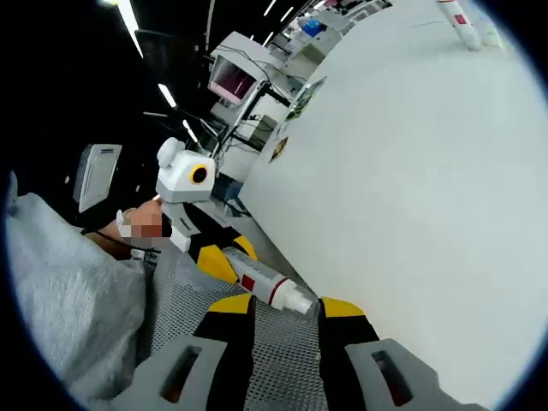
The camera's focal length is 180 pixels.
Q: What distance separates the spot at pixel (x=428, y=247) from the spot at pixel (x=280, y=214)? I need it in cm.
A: They're about 22 cm apart.
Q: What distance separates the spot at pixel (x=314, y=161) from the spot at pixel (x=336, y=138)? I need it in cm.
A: They're about 5 cm apart.
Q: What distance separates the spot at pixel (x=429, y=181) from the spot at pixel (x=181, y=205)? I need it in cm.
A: They're about 27 cm apart.
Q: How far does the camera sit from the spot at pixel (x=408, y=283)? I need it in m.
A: It's 0.10 m away.
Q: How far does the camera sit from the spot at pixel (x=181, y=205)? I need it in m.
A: Around 0.21 m.
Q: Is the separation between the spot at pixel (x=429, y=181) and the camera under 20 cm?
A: yes
